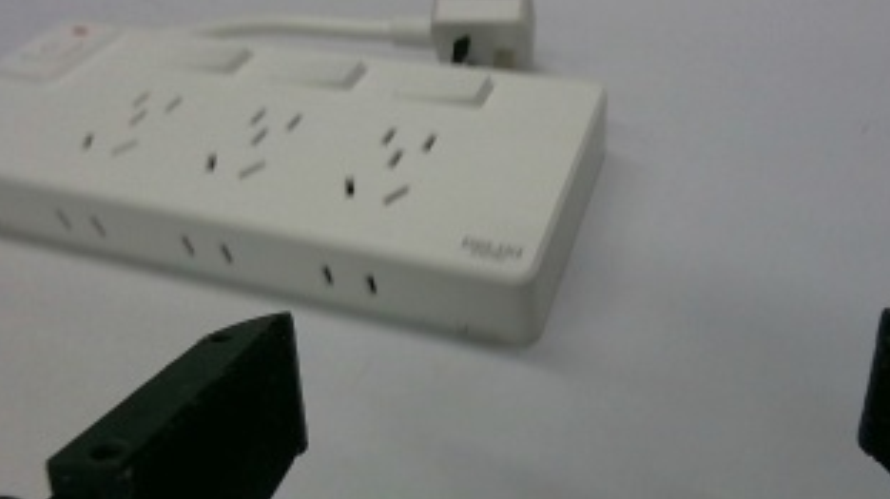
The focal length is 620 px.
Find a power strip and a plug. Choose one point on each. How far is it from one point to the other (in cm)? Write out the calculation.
Power strip: pixel (366, 186), depth ≈ 16.3 cm
Plug: pixel (483, 15), depth ≈ 21.0 cm
Gap across the image ≈ 7.2 cm
Depth gap = 21.0 − 16.3 = 4.7 cm
Straight-line distance = √(gap across the image² + depth gap²) = √(7.2² + 4.7²) = 8.6 cm
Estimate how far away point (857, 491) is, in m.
0.128
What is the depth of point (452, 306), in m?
0.153
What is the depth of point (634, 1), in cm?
28.1
